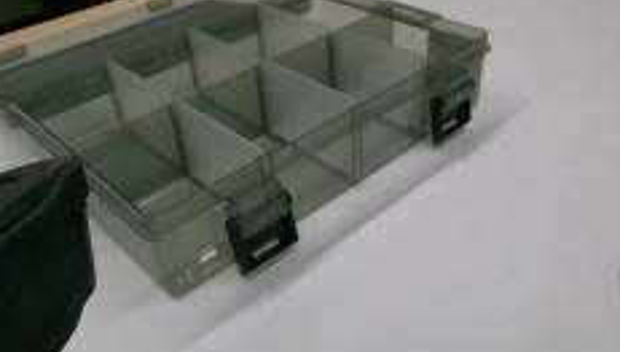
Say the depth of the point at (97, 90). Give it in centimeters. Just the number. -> 29.7
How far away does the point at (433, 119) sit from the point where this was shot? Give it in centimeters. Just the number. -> 27.3
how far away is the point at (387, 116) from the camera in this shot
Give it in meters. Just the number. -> 0.255
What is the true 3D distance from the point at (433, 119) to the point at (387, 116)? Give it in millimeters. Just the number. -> 30
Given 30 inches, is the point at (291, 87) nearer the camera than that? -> yep
